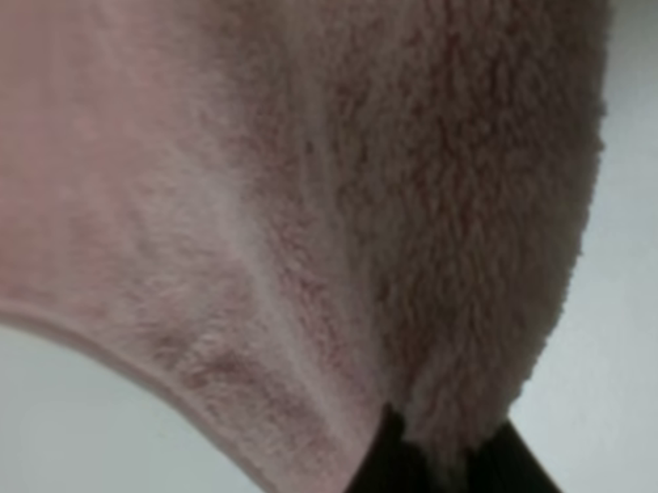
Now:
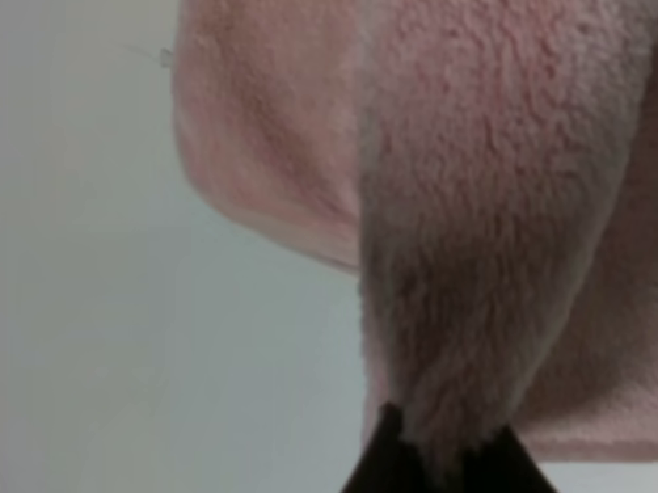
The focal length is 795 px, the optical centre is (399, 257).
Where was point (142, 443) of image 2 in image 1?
out of view
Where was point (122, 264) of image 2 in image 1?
out of view
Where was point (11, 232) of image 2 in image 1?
out of view
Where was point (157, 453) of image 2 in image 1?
out of view
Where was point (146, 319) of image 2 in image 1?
out of view
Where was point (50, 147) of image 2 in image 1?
out of view
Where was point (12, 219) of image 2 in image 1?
out of view
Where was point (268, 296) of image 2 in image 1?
out of view
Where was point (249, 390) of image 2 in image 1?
out of view
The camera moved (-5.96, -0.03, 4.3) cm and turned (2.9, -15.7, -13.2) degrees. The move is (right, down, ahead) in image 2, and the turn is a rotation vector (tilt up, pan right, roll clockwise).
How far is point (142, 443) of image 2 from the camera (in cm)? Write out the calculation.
Same point in image 1: out of view, so can't triangulate
Depth ≈ 33.2 cm
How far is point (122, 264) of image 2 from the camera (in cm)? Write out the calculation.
Same point in image 1: out of view, so can't triangulate
Depth ≈ 31.5 cm
